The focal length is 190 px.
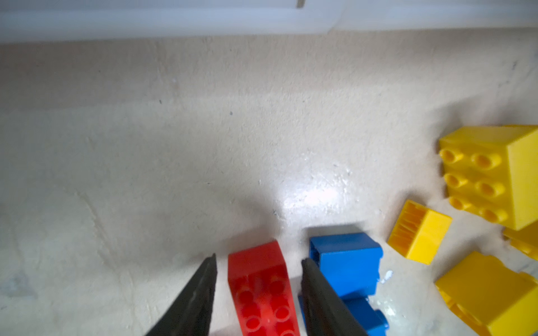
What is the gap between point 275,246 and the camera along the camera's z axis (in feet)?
0.375

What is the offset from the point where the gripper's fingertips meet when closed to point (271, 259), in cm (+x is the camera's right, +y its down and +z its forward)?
(0.8, -0.1, 1.0)

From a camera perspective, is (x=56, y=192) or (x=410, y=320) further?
(x=410, y=320)

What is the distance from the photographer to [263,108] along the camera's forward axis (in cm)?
10.3

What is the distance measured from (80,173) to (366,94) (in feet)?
0.525

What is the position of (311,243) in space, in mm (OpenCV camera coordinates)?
(34, 49, 121)

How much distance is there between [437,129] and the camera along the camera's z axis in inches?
4.71

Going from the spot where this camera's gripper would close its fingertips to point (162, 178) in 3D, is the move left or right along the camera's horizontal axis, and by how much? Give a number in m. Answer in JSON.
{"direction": "left", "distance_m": 0.052}

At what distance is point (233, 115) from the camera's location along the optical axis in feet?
0.332

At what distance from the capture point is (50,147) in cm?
9.3

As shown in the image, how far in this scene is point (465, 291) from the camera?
12.9 cm

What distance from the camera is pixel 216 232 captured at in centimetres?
11.3

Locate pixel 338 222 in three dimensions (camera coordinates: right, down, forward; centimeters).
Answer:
(5.2, 3.7, 12.3)

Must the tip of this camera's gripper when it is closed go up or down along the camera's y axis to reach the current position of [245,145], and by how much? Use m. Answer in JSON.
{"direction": "up", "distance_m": 0.060}

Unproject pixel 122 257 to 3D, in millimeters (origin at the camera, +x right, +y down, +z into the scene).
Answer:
(-78, 51, 108)

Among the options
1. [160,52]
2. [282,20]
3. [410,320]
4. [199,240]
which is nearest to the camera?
[282,20]

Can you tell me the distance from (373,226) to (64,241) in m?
0.185

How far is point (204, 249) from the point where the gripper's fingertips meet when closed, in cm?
3.8

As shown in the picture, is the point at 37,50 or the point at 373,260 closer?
the point at 37,50

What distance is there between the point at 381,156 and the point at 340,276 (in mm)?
73

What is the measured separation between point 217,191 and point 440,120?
14.4 centimetres

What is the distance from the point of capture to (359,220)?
125mm

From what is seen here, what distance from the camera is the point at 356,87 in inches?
4.20

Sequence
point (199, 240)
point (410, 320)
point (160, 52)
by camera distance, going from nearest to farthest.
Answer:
1. point (160, 52)
2. point (199, 240)
3. point (410, 320)

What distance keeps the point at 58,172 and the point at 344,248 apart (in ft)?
0.522

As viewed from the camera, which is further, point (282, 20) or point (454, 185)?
point (454, 185)

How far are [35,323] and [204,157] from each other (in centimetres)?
13.3
